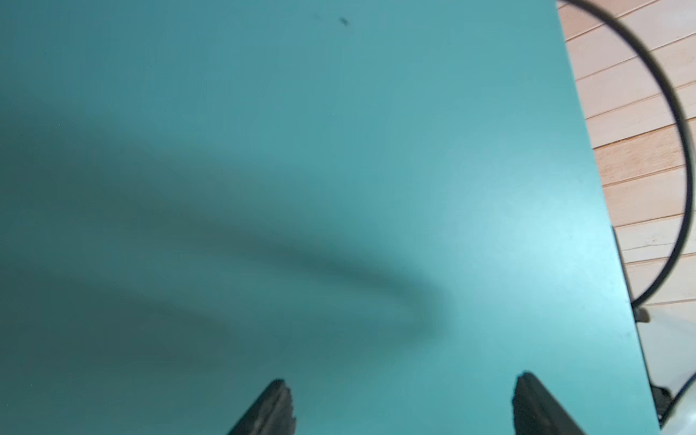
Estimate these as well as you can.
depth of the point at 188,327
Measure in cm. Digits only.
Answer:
12.4
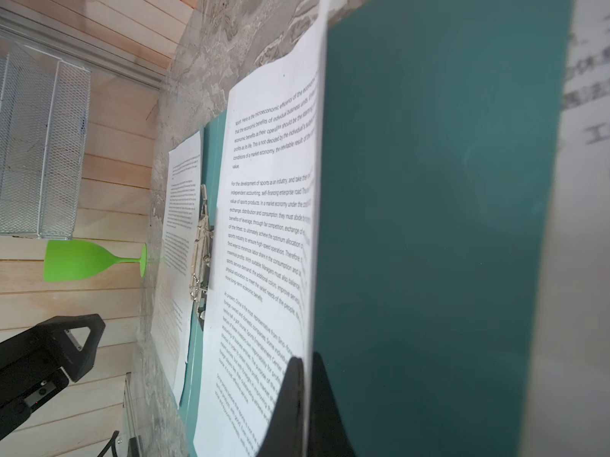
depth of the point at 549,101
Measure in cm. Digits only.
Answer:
6.7
